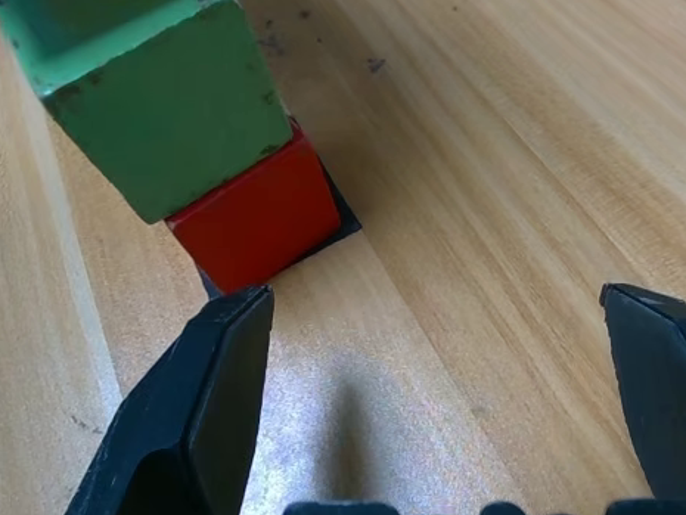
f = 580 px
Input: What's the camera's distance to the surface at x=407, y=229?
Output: 17.2 centimeters.
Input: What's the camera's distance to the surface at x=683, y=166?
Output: 16.6 centimeters.
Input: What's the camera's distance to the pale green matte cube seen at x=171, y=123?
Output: 12.3 centimeters.
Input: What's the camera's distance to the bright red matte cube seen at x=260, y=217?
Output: 15.4 centimeters.
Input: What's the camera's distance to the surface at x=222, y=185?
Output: 14.3 centimeters.
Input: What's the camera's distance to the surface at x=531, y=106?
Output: 18.9 centimeters.
